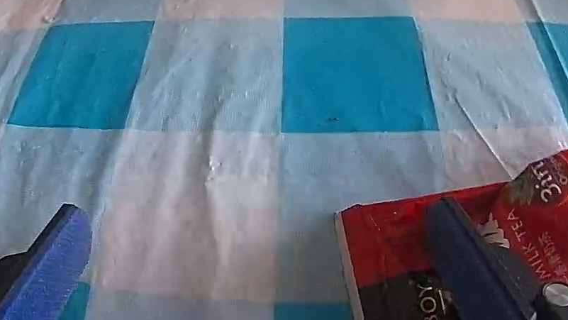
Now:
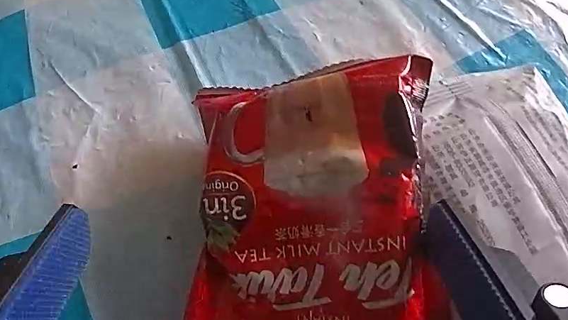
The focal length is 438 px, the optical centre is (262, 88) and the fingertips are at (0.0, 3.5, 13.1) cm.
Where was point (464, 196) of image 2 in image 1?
out of view
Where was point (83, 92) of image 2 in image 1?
[495, 147]
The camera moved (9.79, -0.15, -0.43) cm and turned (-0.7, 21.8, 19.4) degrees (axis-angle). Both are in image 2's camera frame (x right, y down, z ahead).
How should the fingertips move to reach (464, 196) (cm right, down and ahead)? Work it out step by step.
In image 1: out of view, so can't triangulate
Estimated depth: about 11.6 cm
Right of the camera: about 5.9 cm
Down from the camera: about 3.2 cm
Offset = (right, down, depth) - fingertips = (5.9, 3.2, 11.6) - (0.0, 3.5, 13.1) = (5.9, -0.3, -1.5) cm
Is that point where the fingertips would close? no
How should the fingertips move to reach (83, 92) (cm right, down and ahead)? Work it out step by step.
In image 1: (495, 147)
Lens distortion: too large to triangulate
Estimated depth: about 16.2 cm
Right of the camera: about -7.1 cm
Down from the camera: about 0.2 cm
Offset = (right, down, depth) - fingertips = (-7.1, 0.2, 16.2) - (0.0, 3.5, 13.1) = (-7.1, -3.3, 3.1) cm
Is that point where the fingertips would close? no
